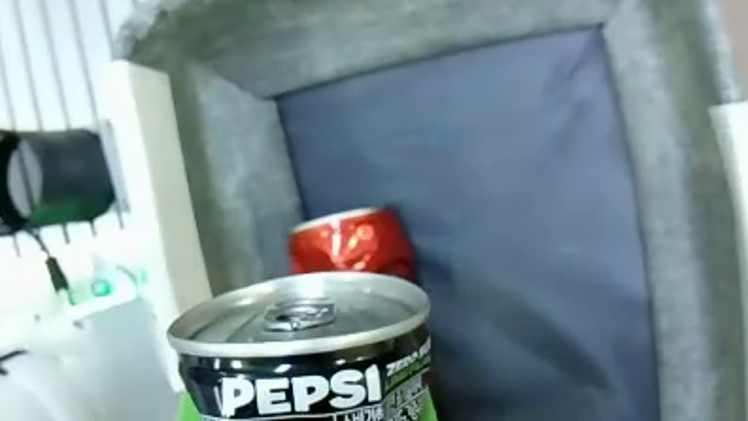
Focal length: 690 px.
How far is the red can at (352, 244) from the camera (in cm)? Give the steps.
True size ≈ 5.3 cm
Edges: (289, 244), (410, 244)
Apparent size = 410 − 289 = 121 px
Distance = focal length × true size ÷ apparent size = 690 × 5.3 ÷ 121 = 30.2 cm
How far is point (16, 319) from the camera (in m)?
0.587
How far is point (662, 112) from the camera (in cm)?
26.6
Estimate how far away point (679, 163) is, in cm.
26.6
